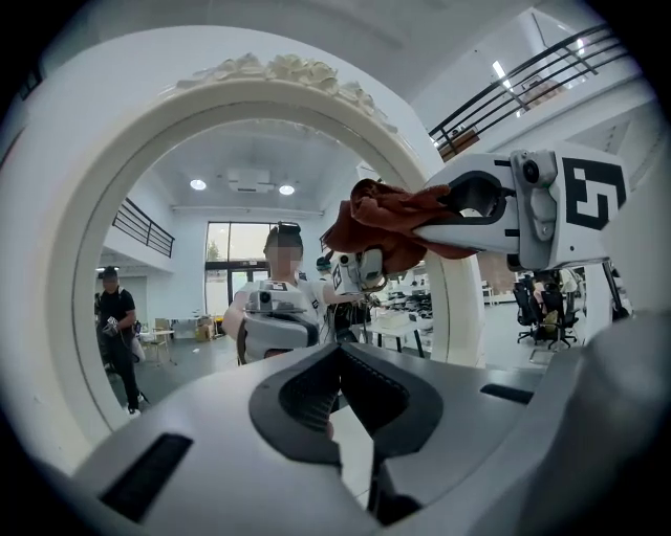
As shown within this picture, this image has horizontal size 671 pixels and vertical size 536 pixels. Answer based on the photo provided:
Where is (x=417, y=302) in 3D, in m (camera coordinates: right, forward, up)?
(1.488, 2.716, -0.674)

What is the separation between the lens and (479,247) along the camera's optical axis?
110mm

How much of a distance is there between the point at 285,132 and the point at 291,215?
3.25 m

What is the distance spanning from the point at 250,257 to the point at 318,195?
3.49m

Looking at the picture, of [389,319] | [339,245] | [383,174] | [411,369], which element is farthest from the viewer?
[389,319]

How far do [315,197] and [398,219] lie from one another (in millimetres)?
6216

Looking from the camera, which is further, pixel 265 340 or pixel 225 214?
pixel 225 214

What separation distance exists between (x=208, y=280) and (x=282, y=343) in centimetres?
647.0

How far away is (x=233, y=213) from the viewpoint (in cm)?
528.6

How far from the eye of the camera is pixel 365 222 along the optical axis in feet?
0.43

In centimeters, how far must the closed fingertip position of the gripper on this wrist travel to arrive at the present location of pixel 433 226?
12.3

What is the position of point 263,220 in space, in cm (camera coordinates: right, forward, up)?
(-295.4, 588.6, 182.9)

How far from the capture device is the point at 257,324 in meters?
0.19

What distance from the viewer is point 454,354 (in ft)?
0.62

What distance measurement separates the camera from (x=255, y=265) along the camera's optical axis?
5596mm

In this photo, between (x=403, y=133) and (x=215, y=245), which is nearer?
(x=403, y=133)

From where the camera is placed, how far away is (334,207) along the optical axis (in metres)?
5.60

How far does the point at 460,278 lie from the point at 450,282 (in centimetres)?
1.6

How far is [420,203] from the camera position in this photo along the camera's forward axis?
0.414 feet

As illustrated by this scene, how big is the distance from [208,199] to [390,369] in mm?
6798

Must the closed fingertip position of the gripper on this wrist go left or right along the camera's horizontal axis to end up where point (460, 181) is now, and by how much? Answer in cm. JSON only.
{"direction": "right", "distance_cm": 10.6}

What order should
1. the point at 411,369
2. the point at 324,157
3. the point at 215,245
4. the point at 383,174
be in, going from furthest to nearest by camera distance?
the point at 215,245, the point at 324,157, the point at 383,174, the point at 411,369

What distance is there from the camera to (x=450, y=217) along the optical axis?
128mm

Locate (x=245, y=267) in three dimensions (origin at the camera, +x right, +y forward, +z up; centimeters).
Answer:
(-342.5, 544.8, -6.2)

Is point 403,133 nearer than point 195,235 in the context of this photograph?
Yes

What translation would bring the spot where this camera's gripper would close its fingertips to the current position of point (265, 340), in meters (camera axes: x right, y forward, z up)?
(-0.103, 0.078, -0.046)

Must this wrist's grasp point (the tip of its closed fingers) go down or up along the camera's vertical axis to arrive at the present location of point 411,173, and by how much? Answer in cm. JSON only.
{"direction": "up", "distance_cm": 19.2}
